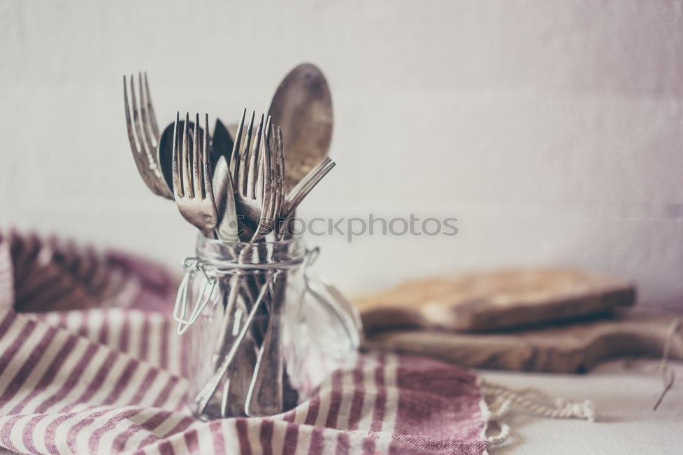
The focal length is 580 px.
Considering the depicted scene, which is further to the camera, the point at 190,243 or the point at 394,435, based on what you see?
the point at 190,243

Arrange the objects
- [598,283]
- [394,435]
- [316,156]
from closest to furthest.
[394,435]
[316,156]
[598,283]

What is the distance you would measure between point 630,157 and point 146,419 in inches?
24.9

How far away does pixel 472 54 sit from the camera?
0.72 meters

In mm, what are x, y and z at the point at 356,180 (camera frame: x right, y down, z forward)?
(20, -61, 763)

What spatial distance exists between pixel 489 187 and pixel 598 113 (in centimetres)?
16

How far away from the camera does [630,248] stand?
30.1 inches

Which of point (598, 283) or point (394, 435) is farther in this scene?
point (598, 283)

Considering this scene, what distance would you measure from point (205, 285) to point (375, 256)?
1.22 feet

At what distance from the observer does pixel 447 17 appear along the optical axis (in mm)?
710

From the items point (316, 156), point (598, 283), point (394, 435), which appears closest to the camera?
point (394, 435)

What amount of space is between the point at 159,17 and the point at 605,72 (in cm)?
55

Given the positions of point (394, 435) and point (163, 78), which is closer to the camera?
point (394, 435)

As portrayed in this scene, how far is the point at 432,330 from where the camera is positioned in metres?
0.65

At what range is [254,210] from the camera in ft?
1.36

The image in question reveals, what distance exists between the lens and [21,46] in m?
0.73

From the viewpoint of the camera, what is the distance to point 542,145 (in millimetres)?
741

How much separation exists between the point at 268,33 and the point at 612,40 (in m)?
0.41

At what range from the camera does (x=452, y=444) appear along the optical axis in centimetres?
42

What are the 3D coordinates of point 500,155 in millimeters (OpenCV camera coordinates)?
(205, -92, 749)

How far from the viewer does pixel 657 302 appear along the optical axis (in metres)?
0.77

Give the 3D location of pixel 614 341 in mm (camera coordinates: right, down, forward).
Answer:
(303, 126, 647)

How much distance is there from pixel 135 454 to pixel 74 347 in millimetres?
189
